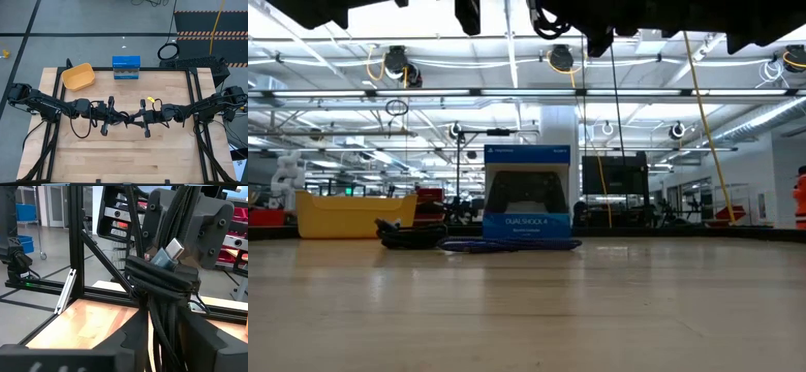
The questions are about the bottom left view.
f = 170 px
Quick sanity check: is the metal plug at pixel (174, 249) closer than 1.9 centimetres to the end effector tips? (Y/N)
N.
